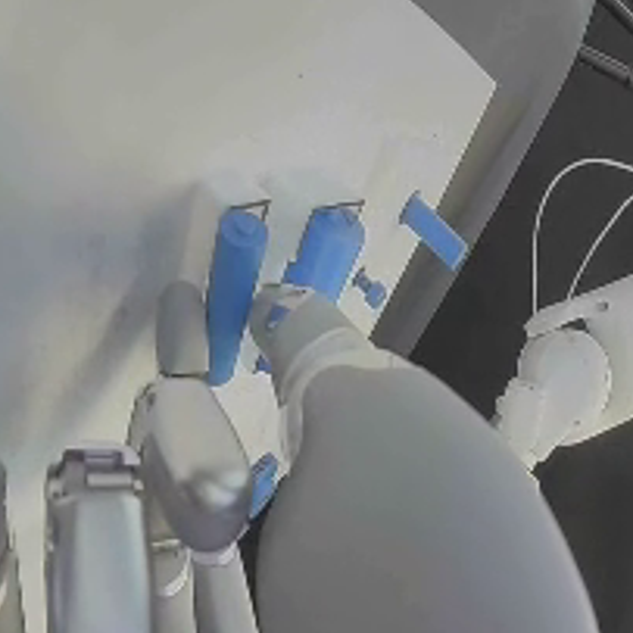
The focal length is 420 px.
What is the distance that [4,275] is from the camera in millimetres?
81

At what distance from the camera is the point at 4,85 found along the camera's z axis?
0.06 m

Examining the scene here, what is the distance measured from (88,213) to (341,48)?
0.323 ft

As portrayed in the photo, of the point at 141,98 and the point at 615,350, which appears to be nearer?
the point at 141,98

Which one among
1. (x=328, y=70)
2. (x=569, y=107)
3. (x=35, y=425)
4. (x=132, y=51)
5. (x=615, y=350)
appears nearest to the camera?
(x=132, y=51)

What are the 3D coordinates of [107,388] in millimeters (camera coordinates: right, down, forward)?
(-72, 18, 133)

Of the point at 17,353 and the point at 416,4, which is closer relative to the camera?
the point at 17,353

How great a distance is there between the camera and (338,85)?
154 millimetres

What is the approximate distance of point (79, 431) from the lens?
130mm

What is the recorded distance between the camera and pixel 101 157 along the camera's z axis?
9.0 centimetres

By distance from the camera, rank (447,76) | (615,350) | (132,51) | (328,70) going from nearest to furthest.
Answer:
(132,51) < (328,70) < (447,76) < (615,350)

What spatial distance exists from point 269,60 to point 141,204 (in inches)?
2.01

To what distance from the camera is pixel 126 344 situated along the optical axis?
0.13 metres

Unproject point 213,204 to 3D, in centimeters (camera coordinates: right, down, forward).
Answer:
(-3.1, -2.9, 12.8)

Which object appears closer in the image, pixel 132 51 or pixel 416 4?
pixel 132 51

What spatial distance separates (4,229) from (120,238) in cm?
3.4

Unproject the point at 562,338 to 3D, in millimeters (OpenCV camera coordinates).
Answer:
(245, 9, 384)

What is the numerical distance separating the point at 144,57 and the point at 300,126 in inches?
2.76

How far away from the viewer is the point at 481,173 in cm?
44.0

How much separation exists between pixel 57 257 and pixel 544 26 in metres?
0.43

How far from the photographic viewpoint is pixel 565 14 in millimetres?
389

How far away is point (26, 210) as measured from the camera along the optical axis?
7.9 centimetres

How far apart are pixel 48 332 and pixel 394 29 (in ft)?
0.52
